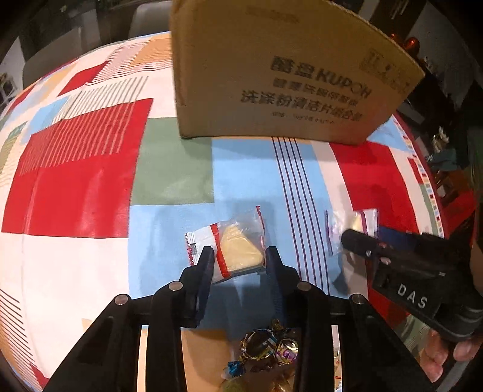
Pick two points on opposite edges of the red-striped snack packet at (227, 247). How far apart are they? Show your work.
True size ≈ 4.0 cm
Edge pixels: (220, 221), (235, 275)
Size in pixels = √((235 - 220)² + (275 - 221)²) = 56 px
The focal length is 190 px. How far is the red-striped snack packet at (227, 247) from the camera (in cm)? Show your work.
Depth = focal length × true size / size in pixels = 190 × 4.0 / 56 = 13.6 cm
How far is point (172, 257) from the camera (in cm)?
12.8
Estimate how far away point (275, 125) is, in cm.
16.6
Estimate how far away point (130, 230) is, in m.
0.13
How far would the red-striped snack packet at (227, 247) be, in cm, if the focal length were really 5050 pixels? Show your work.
Depth = focal length × true size / size in pixels = 5050 × 4.0 / 56 = 360.7 cm
